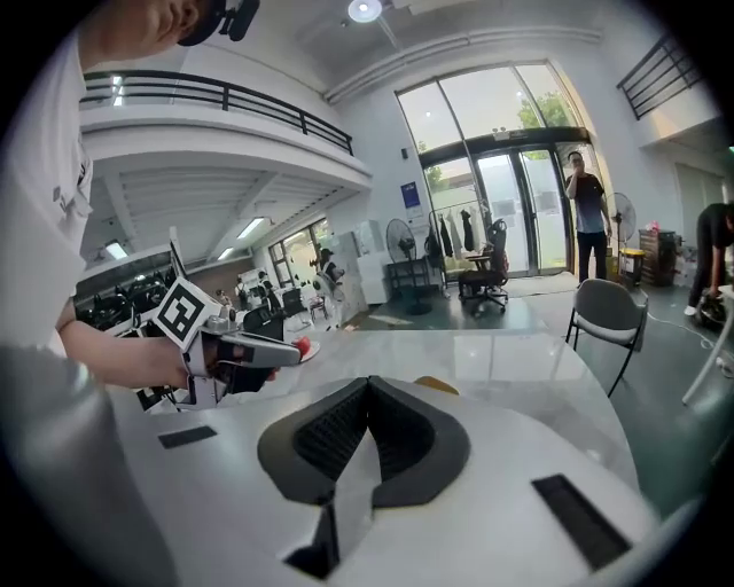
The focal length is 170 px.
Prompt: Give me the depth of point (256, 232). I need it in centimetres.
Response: around 430.3 cm

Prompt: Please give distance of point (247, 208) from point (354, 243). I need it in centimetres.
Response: around 217.5 cm

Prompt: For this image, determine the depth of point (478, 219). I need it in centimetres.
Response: around 259.1 cm

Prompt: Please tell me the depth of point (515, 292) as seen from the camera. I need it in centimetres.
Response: around 226.4 cm

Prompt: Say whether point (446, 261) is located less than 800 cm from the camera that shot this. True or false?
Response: true

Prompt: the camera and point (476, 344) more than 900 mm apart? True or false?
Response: false

